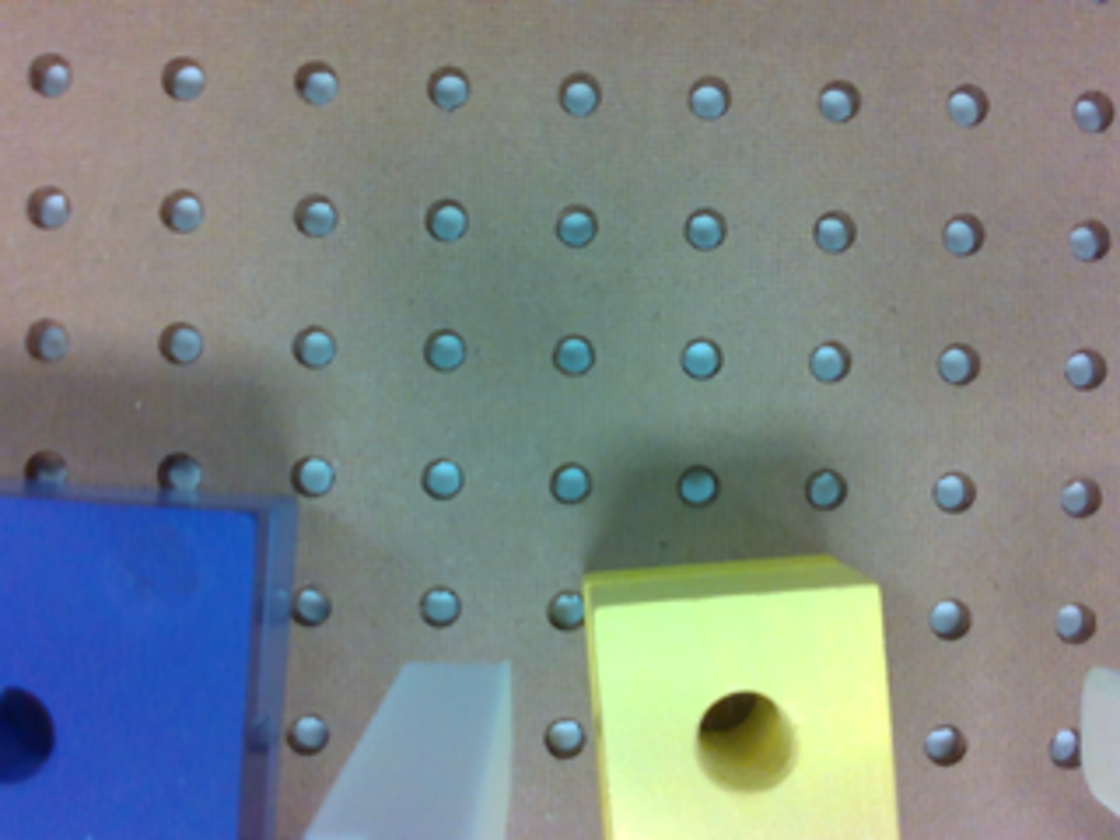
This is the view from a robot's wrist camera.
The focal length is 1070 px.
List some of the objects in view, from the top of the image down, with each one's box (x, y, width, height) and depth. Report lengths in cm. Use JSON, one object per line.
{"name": "blue block", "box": [0, 483, 298, 357], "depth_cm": 18.0}
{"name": "yellow block", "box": [584, 556, 316, 284], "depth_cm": 20.9}

